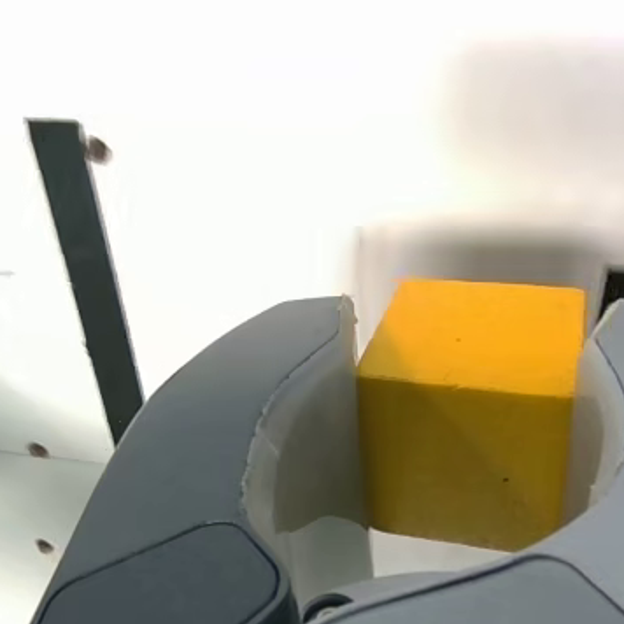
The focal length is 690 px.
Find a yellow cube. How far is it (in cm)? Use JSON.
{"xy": [470, 361], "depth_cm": 12.1}
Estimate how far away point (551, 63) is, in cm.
18.8
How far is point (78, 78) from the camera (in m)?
0.214
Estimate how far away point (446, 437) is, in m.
0.120
